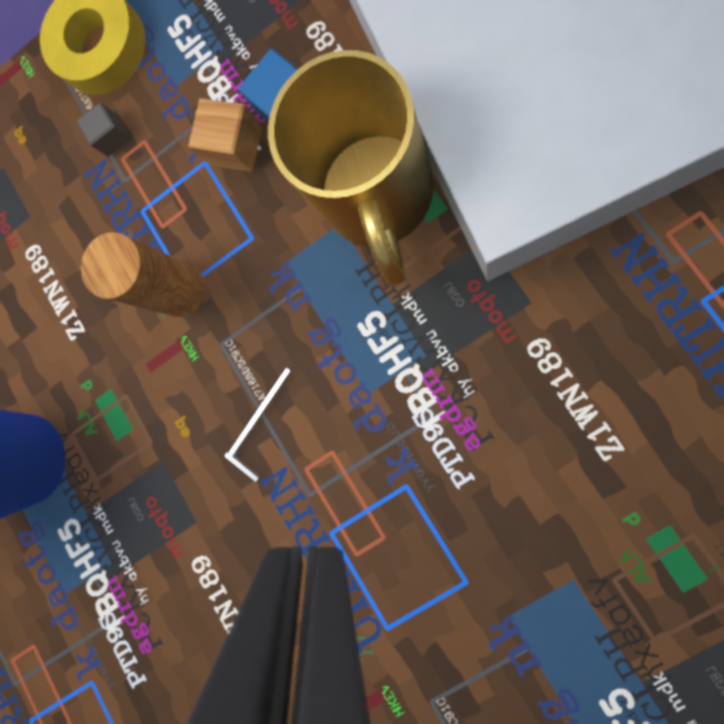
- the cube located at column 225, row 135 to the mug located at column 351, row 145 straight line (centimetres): 7.7
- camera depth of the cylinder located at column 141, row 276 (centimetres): 31.6
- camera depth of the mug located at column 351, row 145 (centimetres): 36.3
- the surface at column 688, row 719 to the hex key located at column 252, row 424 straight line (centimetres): 29.0
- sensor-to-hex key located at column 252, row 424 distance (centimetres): 36.6
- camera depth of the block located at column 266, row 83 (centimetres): 34.8
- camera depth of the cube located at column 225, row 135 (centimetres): 35.2
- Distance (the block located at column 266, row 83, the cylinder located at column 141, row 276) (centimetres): 13.9
